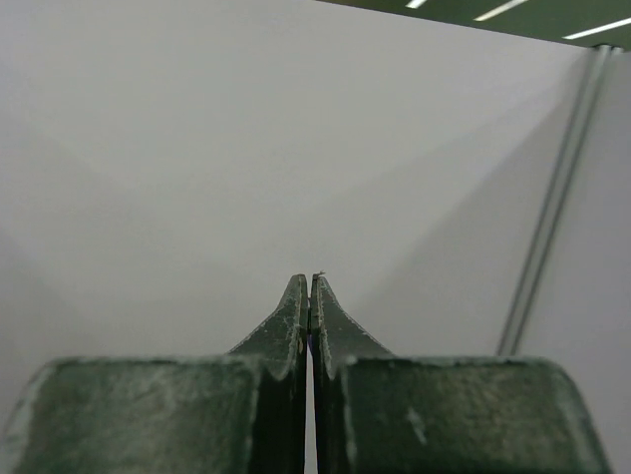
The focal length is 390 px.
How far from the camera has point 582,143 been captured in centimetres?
63.1

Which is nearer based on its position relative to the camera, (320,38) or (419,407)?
(419,407)

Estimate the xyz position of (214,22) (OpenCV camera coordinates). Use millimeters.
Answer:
(-140, -298, 537)

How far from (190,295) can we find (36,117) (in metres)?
0.355

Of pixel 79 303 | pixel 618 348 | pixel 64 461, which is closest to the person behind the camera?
pixel 64 461

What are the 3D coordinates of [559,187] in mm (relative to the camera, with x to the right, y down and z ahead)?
(411, -84, 652)

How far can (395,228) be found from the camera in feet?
2.174

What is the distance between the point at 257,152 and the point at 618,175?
536mm

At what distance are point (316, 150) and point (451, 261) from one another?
12.19 inches

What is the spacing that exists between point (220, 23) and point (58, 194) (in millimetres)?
359

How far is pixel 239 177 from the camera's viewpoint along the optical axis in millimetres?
612

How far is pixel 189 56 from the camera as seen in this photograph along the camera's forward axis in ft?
1.799

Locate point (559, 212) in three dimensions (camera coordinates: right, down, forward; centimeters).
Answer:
(41.6, -4.3, 66.0)

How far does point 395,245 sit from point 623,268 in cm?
32.3

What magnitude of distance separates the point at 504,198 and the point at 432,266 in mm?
169

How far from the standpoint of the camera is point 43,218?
1.999ft

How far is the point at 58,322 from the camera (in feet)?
2.200

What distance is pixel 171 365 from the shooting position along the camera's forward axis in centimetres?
3.5

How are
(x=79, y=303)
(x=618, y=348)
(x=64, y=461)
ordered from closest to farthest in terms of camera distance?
(x=64, y=461)
(x=618, y=348)
(x=79, y=303)

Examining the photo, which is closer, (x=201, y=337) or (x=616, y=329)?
(x=616, y=329)

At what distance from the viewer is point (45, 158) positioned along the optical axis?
58.1cm

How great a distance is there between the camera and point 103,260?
639 mm

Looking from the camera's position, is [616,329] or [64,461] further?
[616,329]
